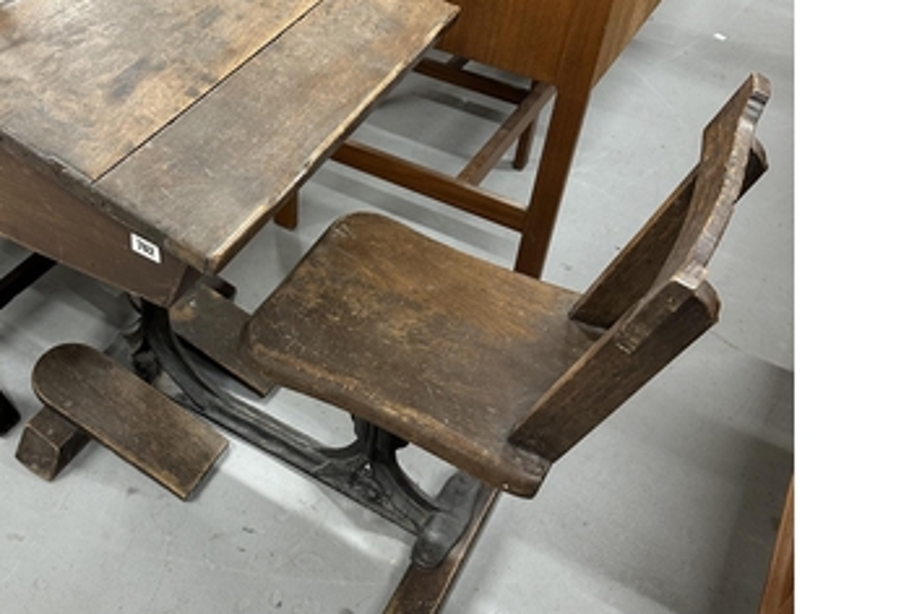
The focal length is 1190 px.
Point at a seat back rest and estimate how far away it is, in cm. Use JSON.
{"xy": [655, 287], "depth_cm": 109.1}
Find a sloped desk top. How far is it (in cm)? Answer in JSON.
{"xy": [128, 66], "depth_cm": 132.2}
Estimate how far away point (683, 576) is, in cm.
160.0
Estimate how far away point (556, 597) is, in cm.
157.2
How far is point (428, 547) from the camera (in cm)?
154.2
